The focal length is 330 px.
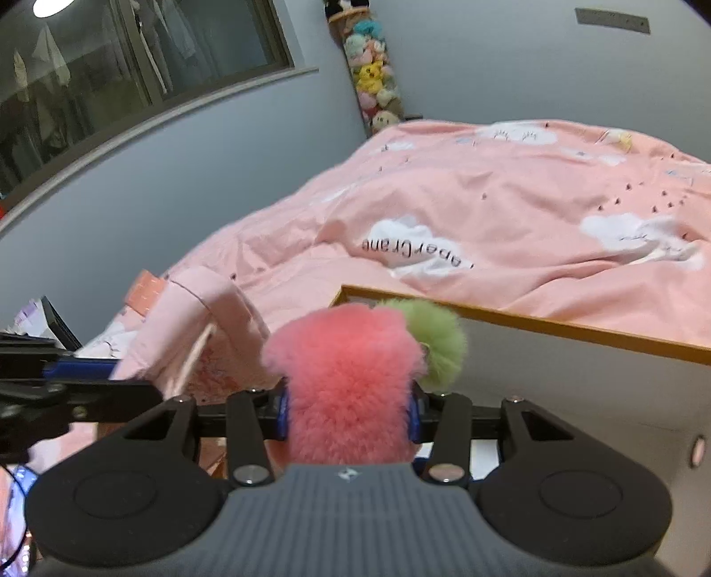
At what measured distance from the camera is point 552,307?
1.075 ft

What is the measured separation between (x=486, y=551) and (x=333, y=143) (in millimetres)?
2033

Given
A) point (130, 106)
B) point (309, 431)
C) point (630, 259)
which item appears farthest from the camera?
point (130, 106)

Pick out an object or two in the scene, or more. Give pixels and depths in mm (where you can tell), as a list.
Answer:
- pink fluffy strawberry plush (347, 377): 105 mm
- cardboard box (556, 326): 164 mm
- green fluffy tuft (438, 342)

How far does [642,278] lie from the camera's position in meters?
0.294

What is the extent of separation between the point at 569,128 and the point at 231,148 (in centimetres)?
140.3

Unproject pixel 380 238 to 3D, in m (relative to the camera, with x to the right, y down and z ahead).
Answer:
(0.033, -0.093, 0.476)

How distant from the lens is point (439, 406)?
0.315ft

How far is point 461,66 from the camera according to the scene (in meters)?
1.327

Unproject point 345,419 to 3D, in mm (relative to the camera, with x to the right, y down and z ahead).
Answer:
(-4, 36, 99)

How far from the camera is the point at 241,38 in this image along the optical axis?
131.7cm

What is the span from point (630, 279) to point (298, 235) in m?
0.501

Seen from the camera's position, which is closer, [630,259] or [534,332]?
[534,332]

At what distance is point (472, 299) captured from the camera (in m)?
0.365

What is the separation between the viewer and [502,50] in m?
1.153

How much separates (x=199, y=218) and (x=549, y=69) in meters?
1.807

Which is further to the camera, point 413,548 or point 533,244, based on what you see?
point 533,244

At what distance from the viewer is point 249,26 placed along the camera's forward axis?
1.309 metres
